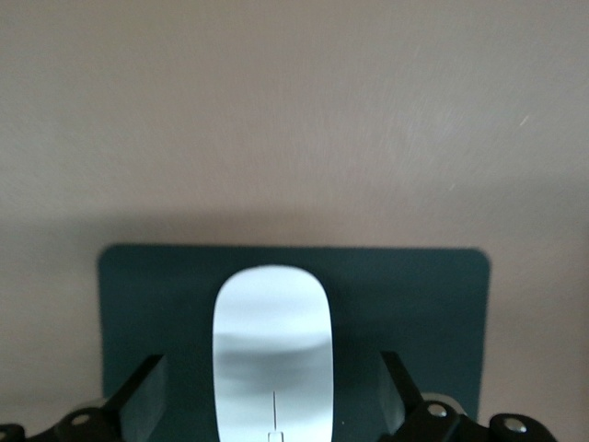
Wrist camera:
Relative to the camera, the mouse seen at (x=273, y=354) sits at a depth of 0.172 metres.
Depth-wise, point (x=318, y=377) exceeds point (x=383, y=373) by 0.035 metres.
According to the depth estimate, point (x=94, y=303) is 0.185 metres from the camera.
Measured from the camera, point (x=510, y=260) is 0.190 metres away.
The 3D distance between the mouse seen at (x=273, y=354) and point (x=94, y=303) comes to 0.098 metres.
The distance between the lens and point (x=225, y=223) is 0.182 metres.
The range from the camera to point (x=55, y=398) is 0.191 metres.
